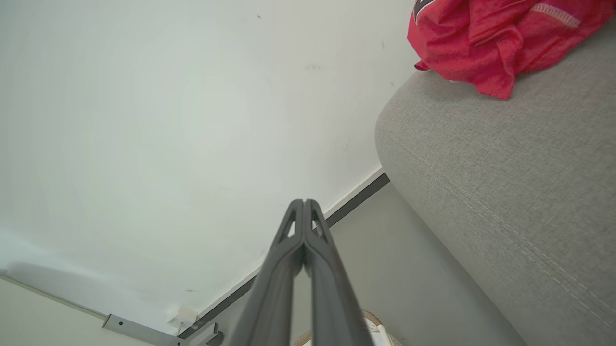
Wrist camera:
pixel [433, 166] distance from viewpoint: 10.7 in
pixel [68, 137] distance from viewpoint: 23.2 in
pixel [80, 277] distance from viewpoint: 33.1 in
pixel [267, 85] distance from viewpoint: 23.3 in
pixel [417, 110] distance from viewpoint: 12.8 in
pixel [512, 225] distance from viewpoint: 7.1 in
